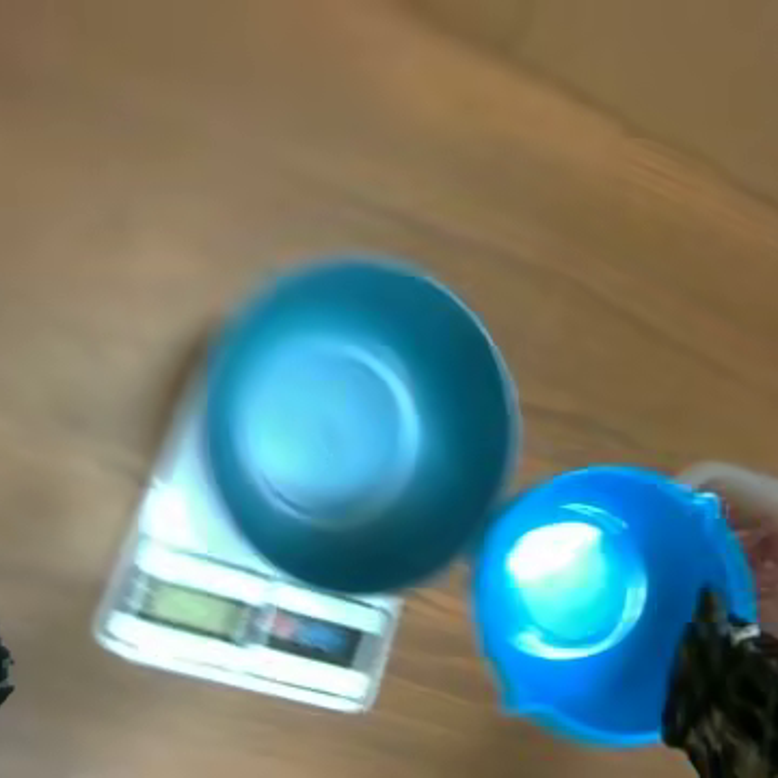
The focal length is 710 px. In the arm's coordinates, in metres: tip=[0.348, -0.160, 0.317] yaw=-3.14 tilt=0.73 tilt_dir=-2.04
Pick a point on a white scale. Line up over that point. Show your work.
White scale: at (204, 614)
Spot straight below the gripper: (126, 547)
Gap right in the image ≈ 0.042 m
Gap up in the image ≈ -0.035 m
Image right, in the arm's axes = (cos(yaw), sin(yaw)) = (cos(-3.14), sin(-3.14)) = (-1.000, -0.002)
Image up, in the arm's axes = (-sin(yaw), cos(yaw)) = (0.002, -1.000)
Move = gap right × image right + gap up × image up = 0.042 × (-1.000, -0.002) + (-0.035) × (0.002, -1.000) = (-0.042, 0.035) m
New position = tip + move = (0.348, -0.160) + (-0.042, 0.035) = (0.306, -0.125) m
Length of the move = √((-0.042)² + 0.035²) = 0.055 m
Already lined up (within 0.02 m)? 0.055 ≥ 0.02, so no
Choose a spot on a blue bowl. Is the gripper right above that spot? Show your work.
Blue bowl: at (361, 413)
Spot straight below the gripper: (126, 547)
Gap right in the image ≈ 0.124 m
Gap up in the image ≈ 0.078 m
Image right, in the arm's axes = (cos(yaw), sin(yaw)) = (cos(-3.14), sin(-3.14)) = (-1.000, -0.002)
Image up, in the arm's axes = (-sin(yaw), cos(yaw)) = (0.002, -1.000)
Move = gap right × image right + gap up × image up = 0.124 × (-1.000, -0.002) + 0.078 × (0.002, -1.000) = (-0.124, -0.078) m
New position = tip + move = (0.348, -0.160) + (-0.124, -0.078) = (0.224, -0.238) m
Length of the move = √((-0.124)² + (-0.078)²) = 0.146 m
Lined up (within 0.02 m)? 0.146 ≥ 0.02, so no
